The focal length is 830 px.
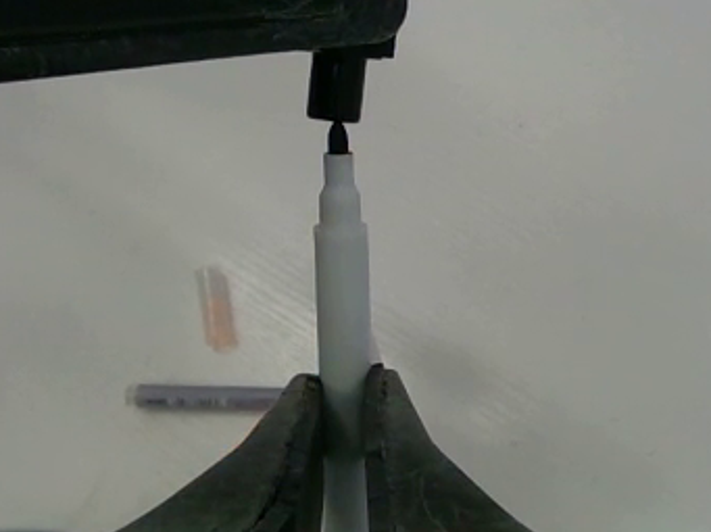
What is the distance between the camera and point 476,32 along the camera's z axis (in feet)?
1.429

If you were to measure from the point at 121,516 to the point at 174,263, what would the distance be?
125 millimetres

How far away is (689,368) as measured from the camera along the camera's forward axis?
35.4 centimetres

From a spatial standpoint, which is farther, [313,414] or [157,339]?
[157,339]

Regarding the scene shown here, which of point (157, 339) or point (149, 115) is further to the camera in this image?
point (149, 115)

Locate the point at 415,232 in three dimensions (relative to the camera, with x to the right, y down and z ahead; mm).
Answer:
(29, -16, 402)

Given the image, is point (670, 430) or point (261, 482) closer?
point (261, 482)

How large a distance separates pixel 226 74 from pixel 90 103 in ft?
0.264

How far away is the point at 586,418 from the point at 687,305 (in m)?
0.068

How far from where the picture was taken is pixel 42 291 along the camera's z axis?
0.434 m

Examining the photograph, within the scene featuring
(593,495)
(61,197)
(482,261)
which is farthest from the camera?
(61,197)

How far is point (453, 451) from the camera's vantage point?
0.362 meters

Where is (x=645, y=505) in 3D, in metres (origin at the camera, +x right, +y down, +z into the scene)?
(0.121, 0.100, 0.338)

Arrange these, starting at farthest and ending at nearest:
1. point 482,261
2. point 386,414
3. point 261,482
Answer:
point 482,261
point 386,414
point 261,482

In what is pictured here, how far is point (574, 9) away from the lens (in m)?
0.428

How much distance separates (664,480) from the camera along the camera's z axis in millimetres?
339

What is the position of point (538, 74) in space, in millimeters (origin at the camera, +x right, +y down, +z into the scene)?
(93, -98, 419)

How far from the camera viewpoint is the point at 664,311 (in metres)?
0.364

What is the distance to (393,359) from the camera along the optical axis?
38.2 centimetres

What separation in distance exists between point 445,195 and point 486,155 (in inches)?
1.14

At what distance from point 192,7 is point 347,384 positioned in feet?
0.212

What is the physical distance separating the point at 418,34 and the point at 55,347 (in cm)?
24.9

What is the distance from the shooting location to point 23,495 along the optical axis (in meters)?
0.396
